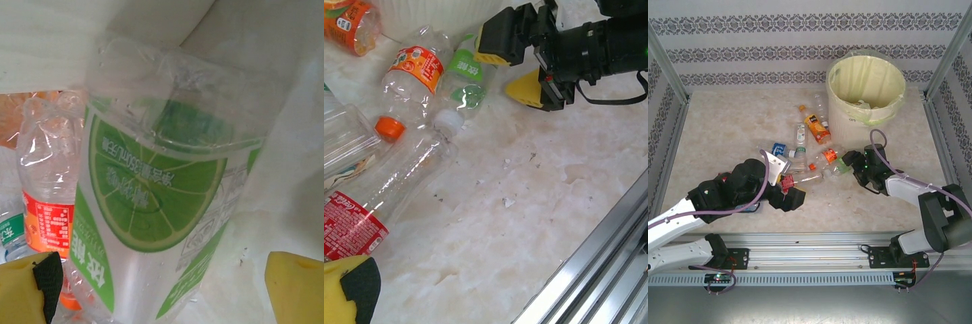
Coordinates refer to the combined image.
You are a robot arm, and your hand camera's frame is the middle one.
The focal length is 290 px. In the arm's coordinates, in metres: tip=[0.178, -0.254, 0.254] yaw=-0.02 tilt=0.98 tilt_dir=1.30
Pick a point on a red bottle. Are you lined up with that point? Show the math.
Red bottle: at (340, 226)
Going straight down, the gripper lands at: (438, 303)
Error right in the picture ≈ -0.093 m
Error up in the picture ≈ 0.052 m
Picture right, in the arm's axes = (cos(yaw), sin(yaw)) = (cos(-0.02), sin(-0.02)) = (1.000, -0.020)
Picture up, in the arm's axes = (-sin(yaw), cos(yaw)) = (0.020, 1.000)
Move = error right × picture right + error up × picture up = -0.093 × (1.000, -0.020) + 0.052 × (0.020, 1.000) = (-0.092, 0.054) m
Target = tip + move = (0.178, -0.254) + (-0.092, 0.054) = (0.086, -0.200) m
Distance to move = √((-0.092)² + 0.054²) = 0.107 m
Lined up (within 0.02 m)? 0.107 ≥ 0.02, so no
